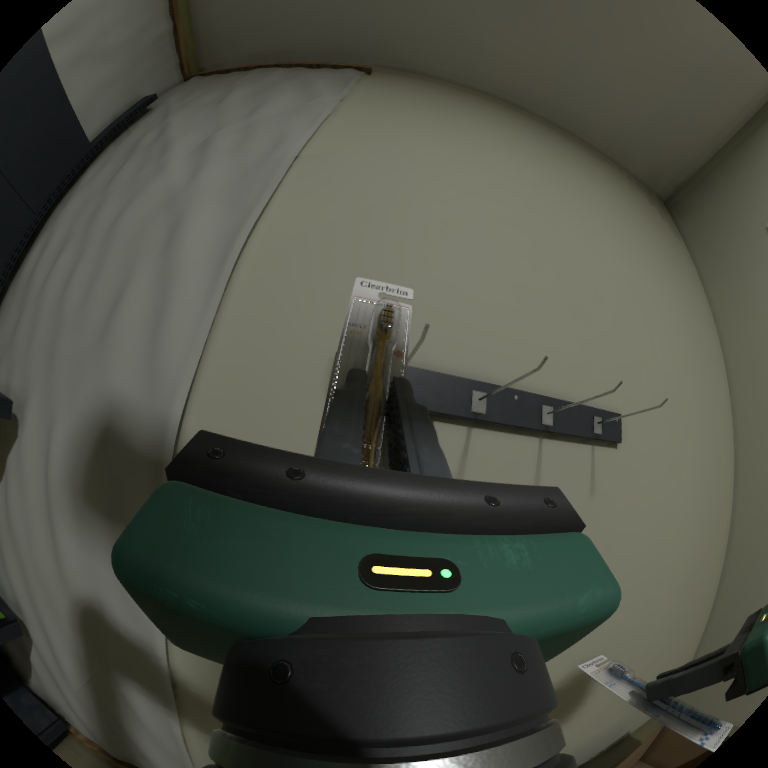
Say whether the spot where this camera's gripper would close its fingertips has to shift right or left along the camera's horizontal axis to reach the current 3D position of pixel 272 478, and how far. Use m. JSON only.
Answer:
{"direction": "left", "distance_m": 0.020}

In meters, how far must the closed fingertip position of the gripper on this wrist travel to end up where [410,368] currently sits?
0.237

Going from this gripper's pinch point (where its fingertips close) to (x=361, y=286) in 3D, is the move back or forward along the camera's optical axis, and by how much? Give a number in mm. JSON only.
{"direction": "forward", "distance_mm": 51}

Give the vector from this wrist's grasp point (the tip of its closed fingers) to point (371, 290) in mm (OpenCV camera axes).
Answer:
(-5, -81, 51)

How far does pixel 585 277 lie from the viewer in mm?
563

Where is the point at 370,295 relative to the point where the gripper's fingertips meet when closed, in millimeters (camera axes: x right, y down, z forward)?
(-6, -76, 48)

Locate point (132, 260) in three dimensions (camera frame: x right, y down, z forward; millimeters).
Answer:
(-481, -236, 392)

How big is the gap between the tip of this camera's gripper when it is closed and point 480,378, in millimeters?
304

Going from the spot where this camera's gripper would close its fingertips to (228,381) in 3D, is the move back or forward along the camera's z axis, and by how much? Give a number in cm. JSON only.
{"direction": "forward", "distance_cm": 20.0}

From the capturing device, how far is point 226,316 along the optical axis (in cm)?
40.9

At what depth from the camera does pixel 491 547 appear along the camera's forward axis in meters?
0.054

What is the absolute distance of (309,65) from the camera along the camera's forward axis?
68.5cm

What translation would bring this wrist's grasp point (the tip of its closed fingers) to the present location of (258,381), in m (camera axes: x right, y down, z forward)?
(-0.171, -0.008, 0.208)

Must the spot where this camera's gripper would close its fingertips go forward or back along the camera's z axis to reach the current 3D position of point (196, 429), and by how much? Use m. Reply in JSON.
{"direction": "forward", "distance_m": 0.176}

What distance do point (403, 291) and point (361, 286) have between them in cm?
3.6

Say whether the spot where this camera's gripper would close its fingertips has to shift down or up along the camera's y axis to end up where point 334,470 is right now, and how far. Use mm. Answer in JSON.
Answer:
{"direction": "down", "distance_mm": 17}

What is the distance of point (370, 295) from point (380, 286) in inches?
0.57

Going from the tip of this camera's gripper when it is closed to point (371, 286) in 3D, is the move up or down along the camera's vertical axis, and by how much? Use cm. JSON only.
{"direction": "up", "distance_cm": 8.5}

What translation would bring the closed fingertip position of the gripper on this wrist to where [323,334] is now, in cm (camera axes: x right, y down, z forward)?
(-8.3, -7.6, 24.0)
